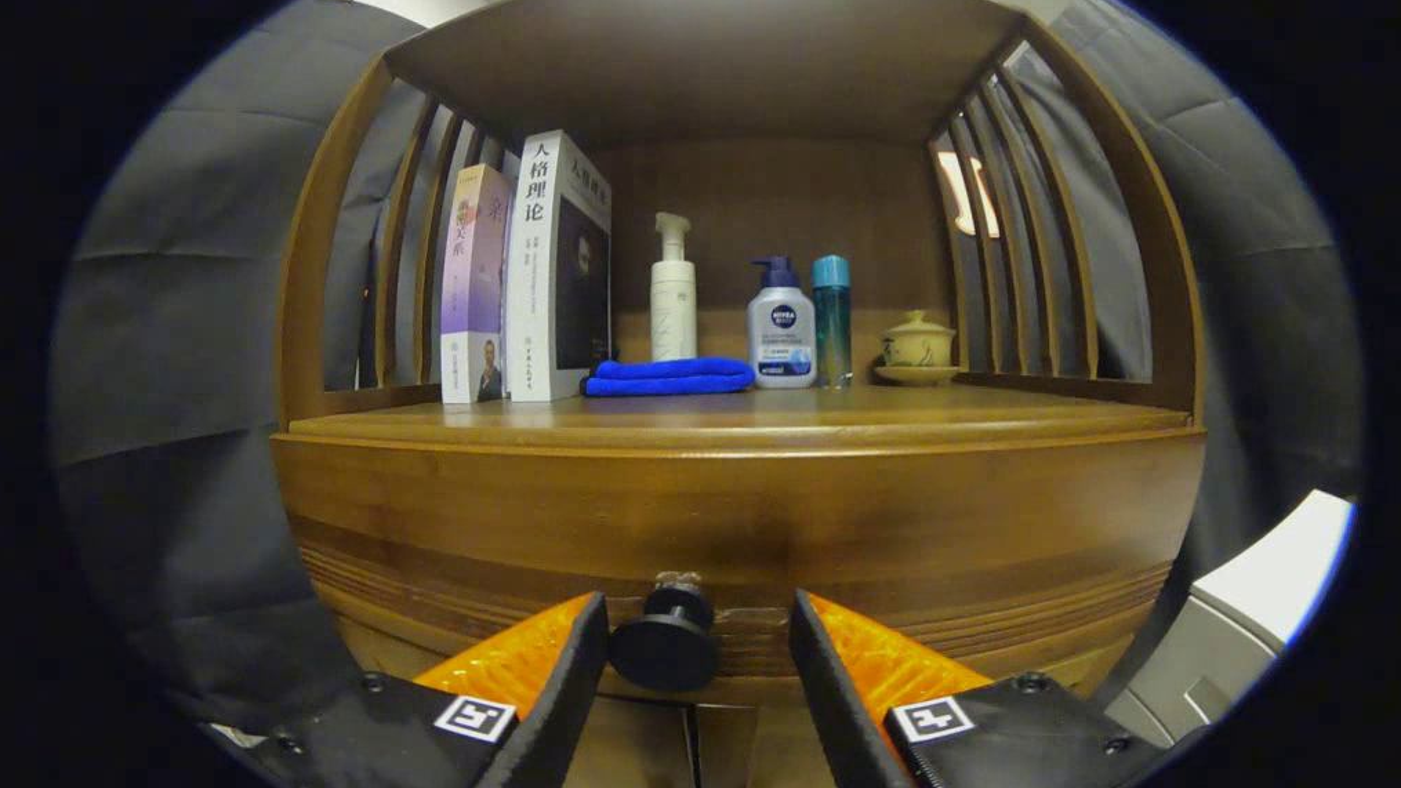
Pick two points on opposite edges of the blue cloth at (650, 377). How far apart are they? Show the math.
Real size ≈ 13.0 cm
Edge pixels: (586, 379), (752, 374)
Apparent size = √((752 - 586)² + (379 - 374)²) = 166 px
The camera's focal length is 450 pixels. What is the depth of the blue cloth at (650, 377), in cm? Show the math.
Distance from the camera = focal length · real size / apparent size = 450 · 13.0 / 166 = 35.2 cm
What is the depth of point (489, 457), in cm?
17.0
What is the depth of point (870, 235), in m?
0.467
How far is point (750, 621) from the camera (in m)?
0.164
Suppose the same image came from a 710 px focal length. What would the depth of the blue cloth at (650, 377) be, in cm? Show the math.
Distance from the camera = focal length · real size / apparent size = 710 · 13.0 / 166 = 55.6 cm
